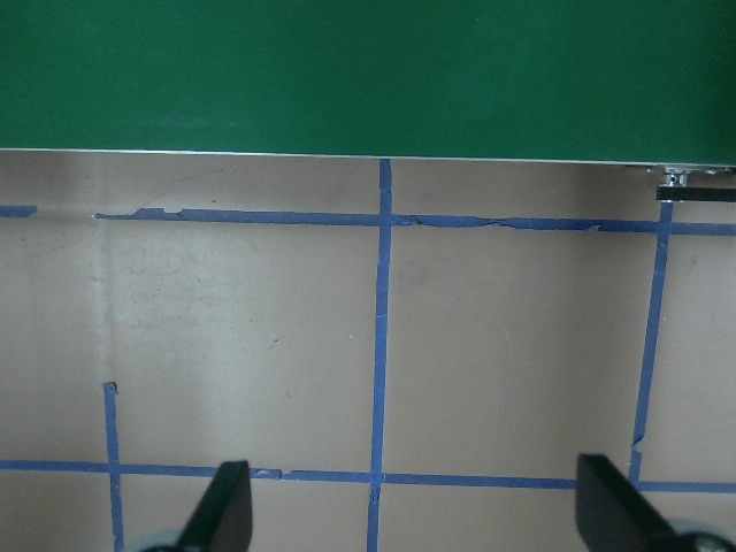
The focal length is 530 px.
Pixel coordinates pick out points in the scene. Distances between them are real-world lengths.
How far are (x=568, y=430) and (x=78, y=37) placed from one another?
1.679 feet

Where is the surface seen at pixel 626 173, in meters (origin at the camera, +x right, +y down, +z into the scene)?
(0.215, -0.087, 0.451)

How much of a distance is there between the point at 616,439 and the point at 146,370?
1.441 ft

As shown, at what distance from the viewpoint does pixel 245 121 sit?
0.38 meters

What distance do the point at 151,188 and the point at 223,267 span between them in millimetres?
91

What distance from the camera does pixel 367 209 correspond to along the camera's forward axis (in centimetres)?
46.0

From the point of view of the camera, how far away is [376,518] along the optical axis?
510 millimetres

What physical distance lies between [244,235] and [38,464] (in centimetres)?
30.2

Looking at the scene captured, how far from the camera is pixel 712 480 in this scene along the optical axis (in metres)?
0.50

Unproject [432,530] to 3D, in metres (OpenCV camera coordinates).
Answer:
(0.058, 0.246, 0.511)

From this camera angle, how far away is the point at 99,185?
0.46 m

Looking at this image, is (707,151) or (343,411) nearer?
(707,151)

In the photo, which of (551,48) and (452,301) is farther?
(452,301)

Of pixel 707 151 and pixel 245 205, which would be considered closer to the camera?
pixel 707 151

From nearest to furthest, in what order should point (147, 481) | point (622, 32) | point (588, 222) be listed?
point (622, 32)
point (588, 222)
point (147, 481)

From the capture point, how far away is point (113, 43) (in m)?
0.37

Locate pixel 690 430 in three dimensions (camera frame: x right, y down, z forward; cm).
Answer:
(29.4, 14.4, 49.0)

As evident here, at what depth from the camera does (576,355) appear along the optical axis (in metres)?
0.48

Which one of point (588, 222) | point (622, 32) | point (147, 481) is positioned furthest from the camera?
point (147, 481)

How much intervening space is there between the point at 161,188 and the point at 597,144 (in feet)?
1.15

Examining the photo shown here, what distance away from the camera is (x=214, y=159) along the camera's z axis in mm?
454

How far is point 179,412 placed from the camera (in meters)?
0.49

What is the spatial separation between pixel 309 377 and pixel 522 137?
275 mm
